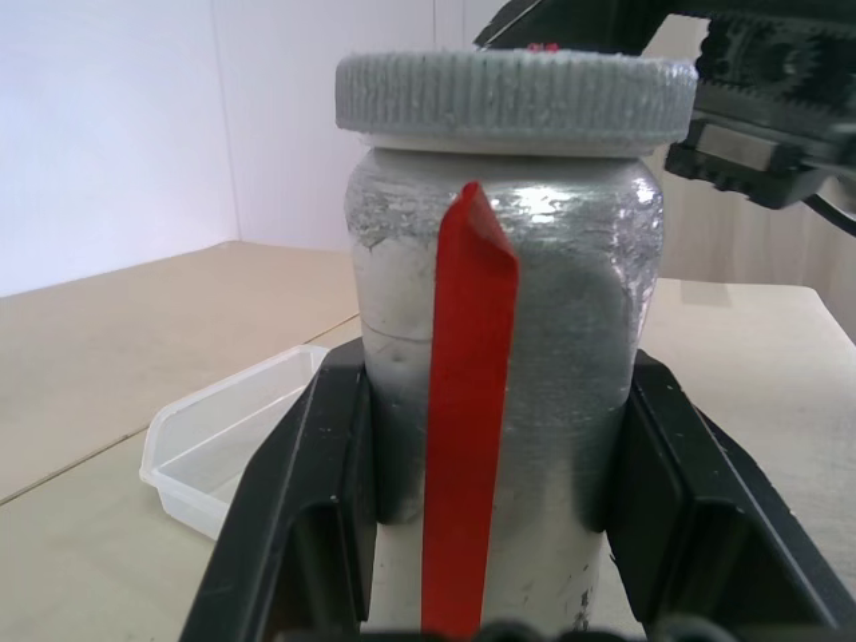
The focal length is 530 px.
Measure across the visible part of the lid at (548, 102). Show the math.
Real span ≈ 4.3 cm
Opposite edges: (336, 98), (691, 106)
Span in the image = √((691 − 336)² + (106 − 98)²) = 355 px
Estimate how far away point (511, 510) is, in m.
0.072
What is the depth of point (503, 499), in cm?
7.1
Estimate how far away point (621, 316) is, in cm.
6.5
